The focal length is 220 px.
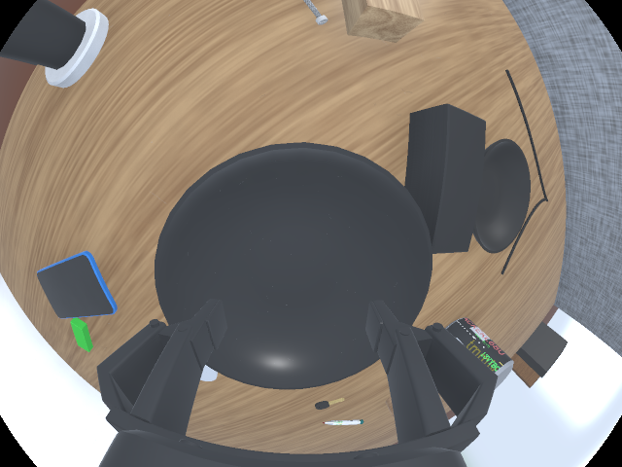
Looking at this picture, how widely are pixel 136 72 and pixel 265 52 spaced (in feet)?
0.38

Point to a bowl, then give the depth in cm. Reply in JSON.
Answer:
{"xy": [293, 261], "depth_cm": 18.5}

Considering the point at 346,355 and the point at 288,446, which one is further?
the point at 288,446

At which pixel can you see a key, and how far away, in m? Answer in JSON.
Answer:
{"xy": [327, 404], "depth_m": 0.267}

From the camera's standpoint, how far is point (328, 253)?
0.615 ft

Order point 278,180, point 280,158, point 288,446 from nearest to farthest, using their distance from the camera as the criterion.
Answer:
point 280,158 → point 278,180 → point 288,446

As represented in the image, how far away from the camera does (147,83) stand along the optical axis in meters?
0.12

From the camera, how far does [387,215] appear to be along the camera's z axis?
15.9 cm

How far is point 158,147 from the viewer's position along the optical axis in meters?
0.14

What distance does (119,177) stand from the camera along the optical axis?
5.52 inches

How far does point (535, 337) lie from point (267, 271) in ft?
4.68

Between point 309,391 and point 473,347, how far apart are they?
0.736ft

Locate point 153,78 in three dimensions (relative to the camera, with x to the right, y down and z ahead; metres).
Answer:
(-0.130, -0.128, 0.120)

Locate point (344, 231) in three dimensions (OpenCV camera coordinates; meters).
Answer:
(0.027, -0.002, 0.182)

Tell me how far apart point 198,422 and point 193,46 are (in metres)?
0.52

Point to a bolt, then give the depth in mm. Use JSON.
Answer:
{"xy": [317, 15], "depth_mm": 120}

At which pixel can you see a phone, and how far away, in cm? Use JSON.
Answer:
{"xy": [77, 288], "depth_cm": 15.1}

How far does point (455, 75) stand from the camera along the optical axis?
156 millimetres

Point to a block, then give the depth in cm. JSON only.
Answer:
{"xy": [446, 172], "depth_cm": 13.0}

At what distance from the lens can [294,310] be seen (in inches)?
7.88

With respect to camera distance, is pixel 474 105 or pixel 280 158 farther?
pixel 474 105

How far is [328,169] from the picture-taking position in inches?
5.50
